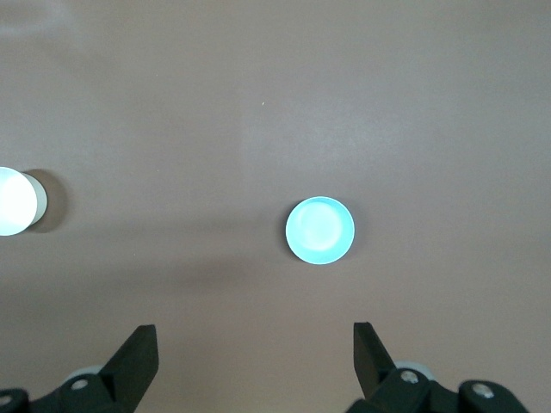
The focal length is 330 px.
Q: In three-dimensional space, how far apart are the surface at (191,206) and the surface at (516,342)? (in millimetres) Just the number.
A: 678
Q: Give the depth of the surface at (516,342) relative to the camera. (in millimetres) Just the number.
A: 641
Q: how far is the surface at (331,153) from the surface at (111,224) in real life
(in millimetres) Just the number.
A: 427
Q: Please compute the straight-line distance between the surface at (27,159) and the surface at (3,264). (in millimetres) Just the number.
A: 208
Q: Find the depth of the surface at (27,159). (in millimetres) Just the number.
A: 606
